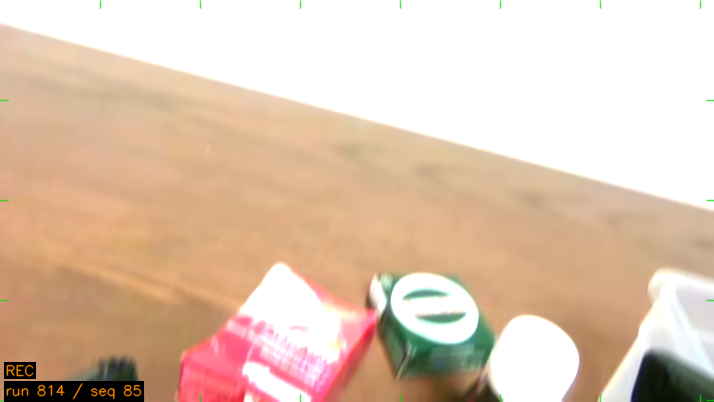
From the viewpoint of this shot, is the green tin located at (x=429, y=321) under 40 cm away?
Yes.

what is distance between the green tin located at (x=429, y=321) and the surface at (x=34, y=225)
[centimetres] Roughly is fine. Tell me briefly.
Just about 27 cm.

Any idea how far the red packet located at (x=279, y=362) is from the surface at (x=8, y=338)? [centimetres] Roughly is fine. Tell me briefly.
Just about 15 cm.

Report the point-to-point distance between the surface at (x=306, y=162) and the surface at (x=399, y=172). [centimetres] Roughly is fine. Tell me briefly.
About 10 cm.

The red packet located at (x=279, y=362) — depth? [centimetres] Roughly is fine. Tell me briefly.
About 26 cm.

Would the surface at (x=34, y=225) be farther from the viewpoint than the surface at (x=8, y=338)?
Yes.

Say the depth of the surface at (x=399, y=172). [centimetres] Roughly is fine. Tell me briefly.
The surface at (x=399, y=172) sits about 54 cm away.

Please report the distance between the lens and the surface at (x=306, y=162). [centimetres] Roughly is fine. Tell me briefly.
Close to 51 cm.

